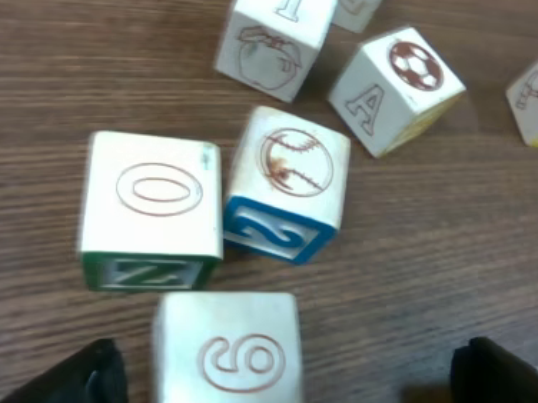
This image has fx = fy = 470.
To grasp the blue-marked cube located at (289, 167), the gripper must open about 30 millimeters.
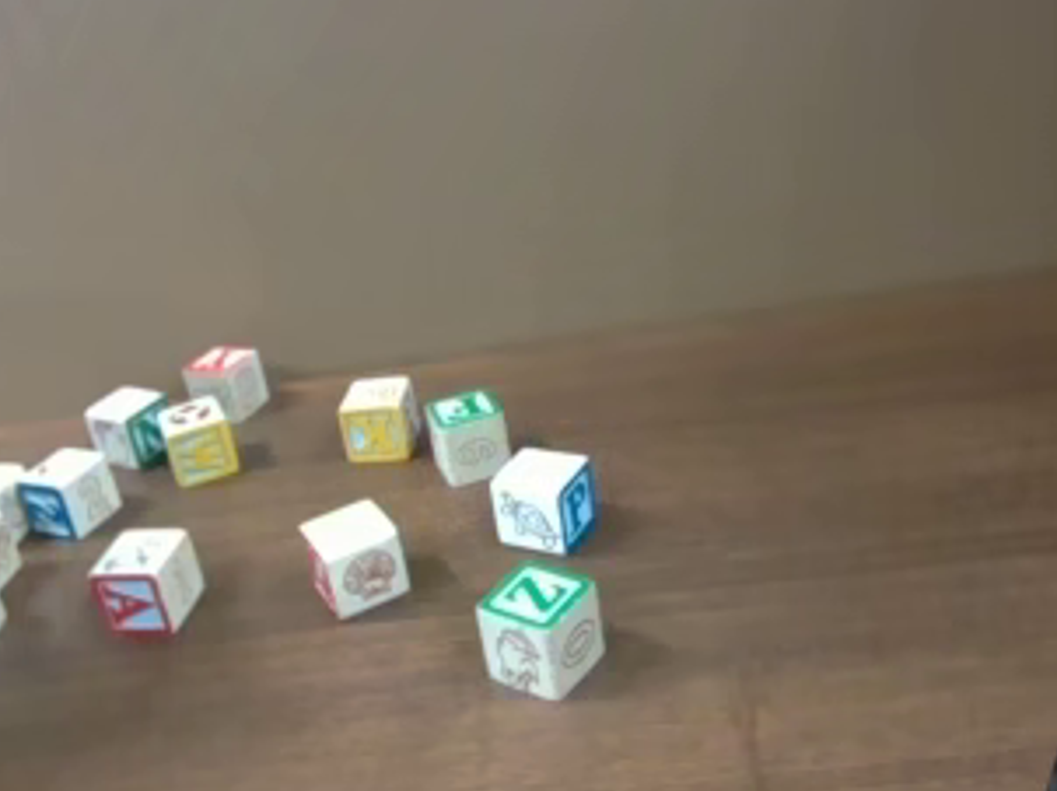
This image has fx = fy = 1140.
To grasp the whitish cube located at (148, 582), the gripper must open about 41 millimeters.
